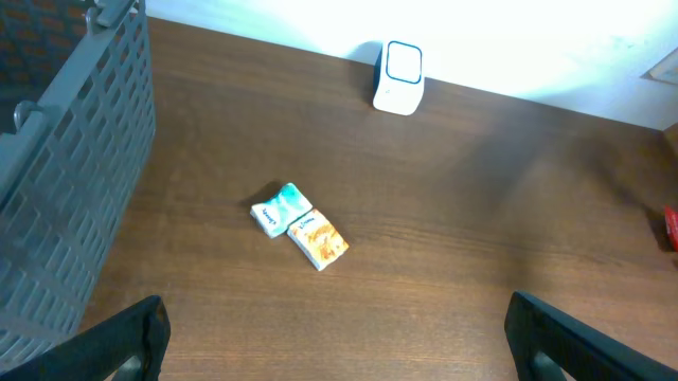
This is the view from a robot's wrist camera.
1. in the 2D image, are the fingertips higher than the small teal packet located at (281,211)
no
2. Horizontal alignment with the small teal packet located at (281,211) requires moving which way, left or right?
left
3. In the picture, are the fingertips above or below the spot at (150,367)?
above
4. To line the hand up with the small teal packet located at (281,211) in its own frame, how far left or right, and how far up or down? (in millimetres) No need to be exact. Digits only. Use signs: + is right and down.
-84, 167
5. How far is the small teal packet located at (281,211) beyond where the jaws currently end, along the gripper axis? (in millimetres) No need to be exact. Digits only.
353
